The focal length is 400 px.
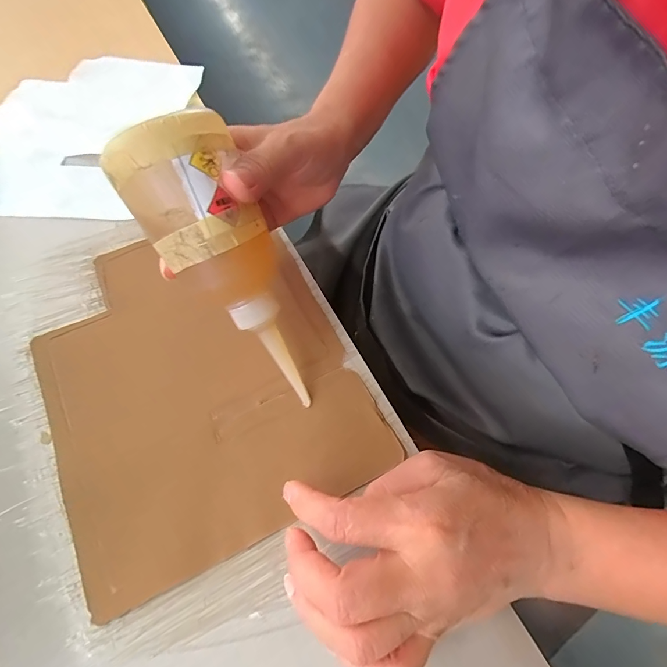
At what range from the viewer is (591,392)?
206 mm

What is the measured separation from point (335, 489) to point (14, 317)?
0.26m

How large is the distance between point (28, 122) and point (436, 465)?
49.3 cm

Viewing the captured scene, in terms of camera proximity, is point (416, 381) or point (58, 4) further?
point (58, 4)

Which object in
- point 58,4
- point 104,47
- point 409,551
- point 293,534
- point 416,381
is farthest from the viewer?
point 104,47

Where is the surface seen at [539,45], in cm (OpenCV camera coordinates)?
(9.1, -12.7, 17.5)

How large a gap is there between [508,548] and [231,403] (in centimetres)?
18.2

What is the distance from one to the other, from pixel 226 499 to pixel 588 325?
0.732 feet

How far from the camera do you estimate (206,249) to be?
0.20 m

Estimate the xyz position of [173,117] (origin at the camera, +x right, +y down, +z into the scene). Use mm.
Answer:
(-74, -99, 184)

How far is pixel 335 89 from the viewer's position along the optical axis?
28.4 centimetres

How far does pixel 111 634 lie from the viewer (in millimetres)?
212

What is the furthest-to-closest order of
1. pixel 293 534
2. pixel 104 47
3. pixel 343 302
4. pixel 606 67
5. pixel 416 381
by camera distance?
1. pixel 104 47
2. pixel 343 302
3. pixel 416 381
4. pixel 293 534
5. pixel 606 67

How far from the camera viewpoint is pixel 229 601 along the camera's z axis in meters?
0.22

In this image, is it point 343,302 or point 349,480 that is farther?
point 343,302

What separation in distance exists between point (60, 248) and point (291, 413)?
0.761 ft

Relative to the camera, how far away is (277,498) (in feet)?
0.81

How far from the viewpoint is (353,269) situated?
443 mm

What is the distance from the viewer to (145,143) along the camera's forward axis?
18.3 cm

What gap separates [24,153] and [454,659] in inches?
20.67

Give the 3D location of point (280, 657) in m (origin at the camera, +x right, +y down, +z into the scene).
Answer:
(-0.028, 0.168, 0.210)

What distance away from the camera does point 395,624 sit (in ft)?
0.58

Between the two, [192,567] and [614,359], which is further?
[192,567]
